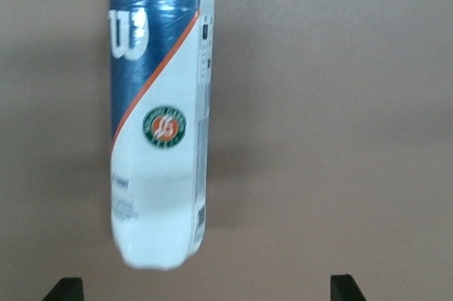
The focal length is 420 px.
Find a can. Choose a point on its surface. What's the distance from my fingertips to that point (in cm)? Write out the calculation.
Where the fingertips would meet: pixel (208, 283), depth ≈ 16.4 cm
Can: pixel (162, 20), depth ≈ 27.3 cm
Forward = object depth − fingertip depth = 27.3 − 16.4 = 10.9 cm
Right of the fingertips ≈ -3.7 cm
Down from the fingertips ≈ -13.2 cm
Straight-line distance = √(forward² + right² + down²) = √(10.9² + (-3.7)² + (-13.2)²) = 17.5 cm
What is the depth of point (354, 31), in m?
0.340
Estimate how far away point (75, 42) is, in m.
0.337
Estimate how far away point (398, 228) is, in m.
0.394
